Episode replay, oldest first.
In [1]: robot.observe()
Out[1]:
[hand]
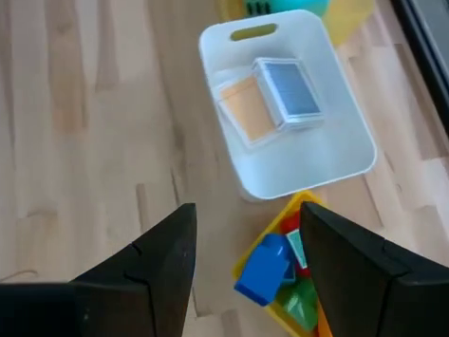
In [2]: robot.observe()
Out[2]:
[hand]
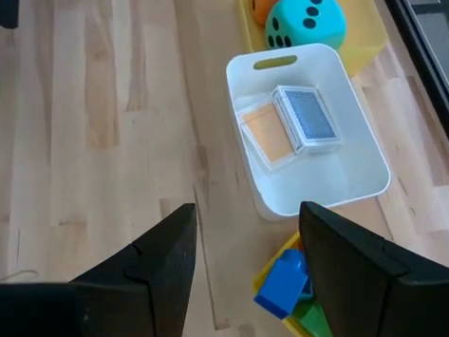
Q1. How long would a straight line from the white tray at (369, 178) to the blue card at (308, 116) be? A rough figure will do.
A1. about 10 centimeters

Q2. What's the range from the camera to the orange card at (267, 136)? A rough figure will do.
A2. about 39 centimeters

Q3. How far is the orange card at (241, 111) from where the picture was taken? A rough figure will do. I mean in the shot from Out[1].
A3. about 37 centimeters

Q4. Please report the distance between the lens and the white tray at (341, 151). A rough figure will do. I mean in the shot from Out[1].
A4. about 35 centimeters

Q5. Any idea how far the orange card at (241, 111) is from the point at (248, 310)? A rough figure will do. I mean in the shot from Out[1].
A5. about 22 centimeters

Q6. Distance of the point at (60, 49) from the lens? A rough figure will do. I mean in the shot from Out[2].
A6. about 45 centimeters

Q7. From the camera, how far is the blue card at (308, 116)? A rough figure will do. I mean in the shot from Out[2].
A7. about 38 centimeters

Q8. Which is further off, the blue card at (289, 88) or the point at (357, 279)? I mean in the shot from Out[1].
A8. the blue card at (289, 88)

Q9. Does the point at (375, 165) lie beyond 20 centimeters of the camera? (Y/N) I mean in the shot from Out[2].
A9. Y

